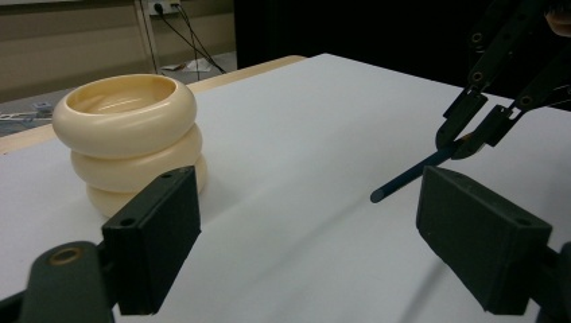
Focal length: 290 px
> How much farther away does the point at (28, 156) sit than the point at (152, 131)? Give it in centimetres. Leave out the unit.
11.9
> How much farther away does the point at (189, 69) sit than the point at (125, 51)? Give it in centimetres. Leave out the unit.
24.4
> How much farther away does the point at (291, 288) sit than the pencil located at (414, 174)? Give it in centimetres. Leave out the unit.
3.0
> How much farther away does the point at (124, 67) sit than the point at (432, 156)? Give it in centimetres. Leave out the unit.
129.0
